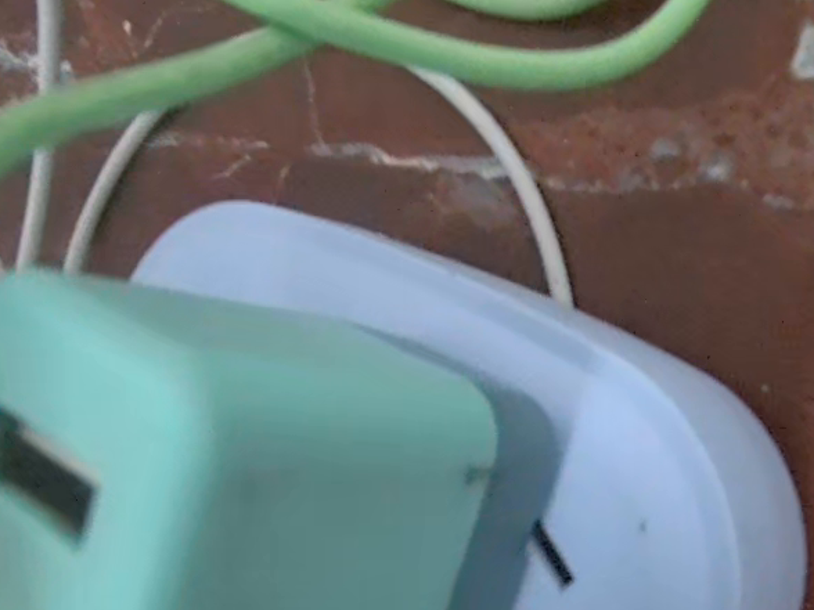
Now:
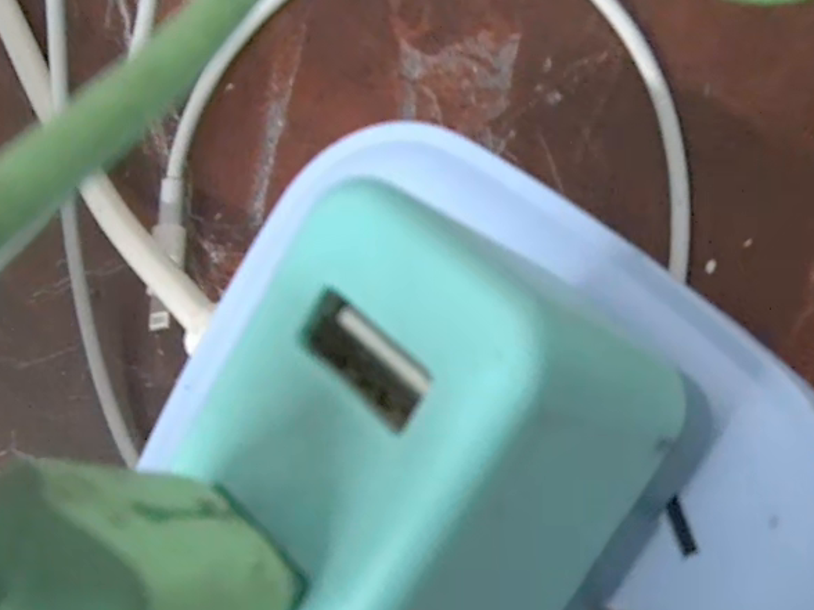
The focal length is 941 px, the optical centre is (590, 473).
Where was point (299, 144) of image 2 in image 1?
hidden
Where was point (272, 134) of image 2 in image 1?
hidden
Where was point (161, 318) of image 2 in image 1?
out of view
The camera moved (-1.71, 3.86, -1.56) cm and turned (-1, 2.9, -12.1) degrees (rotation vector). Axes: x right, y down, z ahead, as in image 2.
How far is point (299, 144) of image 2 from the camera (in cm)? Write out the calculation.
Same point in image 1: hidden, so can't triangulate
Estimated depth ~ 17.7 cm
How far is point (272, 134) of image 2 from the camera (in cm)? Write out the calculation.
Same point in image 1: hidden, so can't triangulate
Estimated depth ~ 18.0 cm
